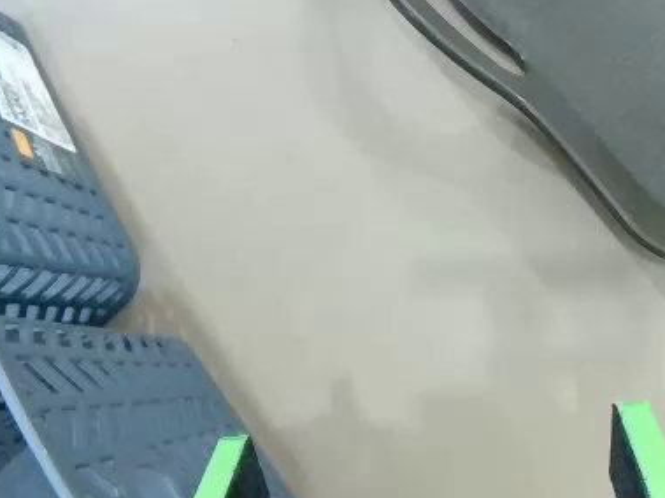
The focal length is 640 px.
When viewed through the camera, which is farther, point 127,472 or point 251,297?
point 251,297

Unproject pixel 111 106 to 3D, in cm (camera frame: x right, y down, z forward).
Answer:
(-11.1, -7.2, 30.2)

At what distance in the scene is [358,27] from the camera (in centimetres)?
26.7

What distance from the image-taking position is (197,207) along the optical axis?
0.280 metres

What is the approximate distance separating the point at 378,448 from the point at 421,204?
99mm

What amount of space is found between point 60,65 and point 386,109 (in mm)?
186

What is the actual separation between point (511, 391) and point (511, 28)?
0.146m

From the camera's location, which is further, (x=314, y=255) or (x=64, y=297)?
(x=314, y=255)

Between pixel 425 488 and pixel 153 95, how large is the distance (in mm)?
217

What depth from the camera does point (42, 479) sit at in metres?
0.287

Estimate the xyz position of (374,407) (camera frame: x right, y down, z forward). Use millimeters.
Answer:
(16, 63, 247)

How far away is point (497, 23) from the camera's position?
0.804 feet

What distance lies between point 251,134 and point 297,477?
0.149 m

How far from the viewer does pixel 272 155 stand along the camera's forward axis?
272mm

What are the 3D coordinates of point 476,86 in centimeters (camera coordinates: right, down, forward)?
(5.8, -6.6, 24.8)

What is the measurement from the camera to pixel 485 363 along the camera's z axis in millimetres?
237

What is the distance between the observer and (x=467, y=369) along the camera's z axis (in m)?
0.238

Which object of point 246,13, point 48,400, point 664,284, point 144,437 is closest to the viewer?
point 48,400

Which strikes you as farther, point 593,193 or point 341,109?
point 341,109

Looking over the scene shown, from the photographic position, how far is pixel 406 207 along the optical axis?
25.2 cm

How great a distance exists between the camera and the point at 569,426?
0.224 meters

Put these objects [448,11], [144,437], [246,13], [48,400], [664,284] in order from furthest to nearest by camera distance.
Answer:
[246,13], [448,11], [664,284], [144,437], [48,400]

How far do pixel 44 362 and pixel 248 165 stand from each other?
0.134m
